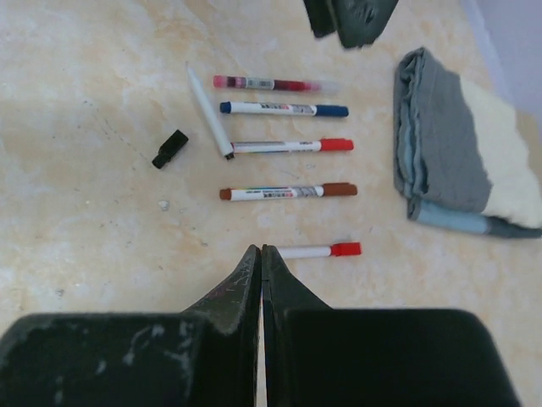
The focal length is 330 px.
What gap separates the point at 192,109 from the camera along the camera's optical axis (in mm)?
286

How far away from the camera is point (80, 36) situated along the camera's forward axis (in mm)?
259

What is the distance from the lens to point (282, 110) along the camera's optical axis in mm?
317

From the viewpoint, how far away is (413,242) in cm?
36.6

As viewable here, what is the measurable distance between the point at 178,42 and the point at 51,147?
0.142m

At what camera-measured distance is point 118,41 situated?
0.892ft

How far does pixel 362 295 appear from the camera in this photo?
0.319 meters

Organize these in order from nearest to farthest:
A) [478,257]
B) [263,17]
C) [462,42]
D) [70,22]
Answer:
[70,22], [263,17], [478,257], [462,42]

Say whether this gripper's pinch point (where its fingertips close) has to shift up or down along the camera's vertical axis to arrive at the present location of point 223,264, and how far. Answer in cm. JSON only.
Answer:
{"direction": "down", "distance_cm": 2.7}

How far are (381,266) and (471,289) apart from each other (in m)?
0.140

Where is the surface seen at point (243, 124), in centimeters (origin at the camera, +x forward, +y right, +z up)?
(30.5, -2.5, 7.5)

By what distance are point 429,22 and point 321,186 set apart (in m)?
0.357

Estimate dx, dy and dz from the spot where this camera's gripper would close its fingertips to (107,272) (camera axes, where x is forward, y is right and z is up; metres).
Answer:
(0.081, -0.110, -0.026)

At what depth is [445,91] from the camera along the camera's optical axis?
0.411m

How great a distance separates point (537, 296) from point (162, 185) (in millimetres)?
503

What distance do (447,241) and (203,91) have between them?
320 mm

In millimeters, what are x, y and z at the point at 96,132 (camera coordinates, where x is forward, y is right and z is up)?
(248, -132, 55)

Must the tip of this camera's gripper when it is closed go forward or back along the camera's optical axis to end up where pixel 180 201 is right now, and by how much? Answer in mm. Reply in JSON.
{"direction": "forward", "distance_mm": 115}

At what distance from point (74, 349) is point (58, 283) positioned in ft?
0.732

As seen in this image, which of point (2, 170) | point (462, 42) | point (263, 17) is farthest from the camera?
point (462, 42)

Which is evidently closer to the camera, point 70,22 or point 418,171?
point 70,22

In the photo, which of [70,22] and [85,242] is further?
[70,22]

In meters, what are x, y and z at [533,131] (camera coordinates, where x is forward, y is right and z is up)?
(0.491, 0.394, 0.113)

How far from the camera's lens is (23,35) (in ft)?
0.792

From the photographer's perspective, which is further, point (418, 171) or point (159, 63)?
point (418, 171)

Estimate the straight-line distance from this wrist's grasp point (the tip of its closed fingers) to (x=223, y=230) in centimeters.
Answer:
13.0

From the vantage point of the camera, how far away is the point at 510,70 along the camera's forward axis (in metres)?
0.525
